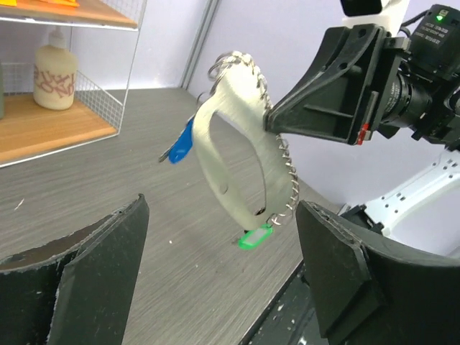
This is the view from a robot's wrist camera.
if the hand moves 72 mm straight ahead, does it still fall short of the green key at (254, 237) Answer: no
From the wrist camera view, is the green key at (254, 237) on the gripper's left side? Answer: no
